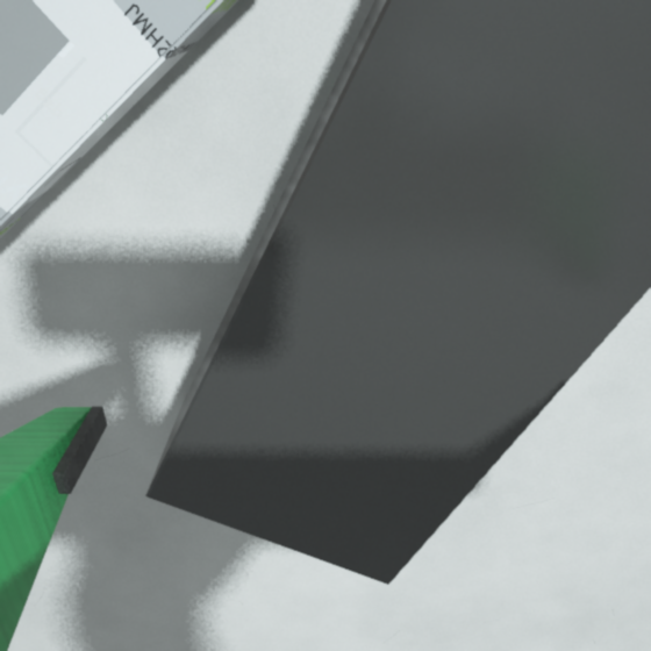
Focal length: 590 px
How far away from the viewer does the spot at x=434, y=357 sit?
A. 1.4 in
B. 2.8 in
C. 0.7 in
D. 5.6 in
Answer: D. 5.6 in
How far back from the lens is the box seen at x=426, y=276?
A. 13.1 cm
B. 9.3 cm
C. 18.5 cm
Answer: A. 13.1 cm
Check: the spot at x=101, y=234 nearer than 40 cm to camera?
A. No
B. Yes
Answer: B. Yes
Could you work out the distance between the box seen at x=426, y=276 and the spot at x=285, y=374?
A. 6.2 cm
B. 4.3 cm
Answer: B. 4.3 cm
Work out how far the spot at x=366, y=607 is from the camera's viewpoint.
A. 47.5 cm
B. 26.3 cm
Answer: B. 26.3 cm
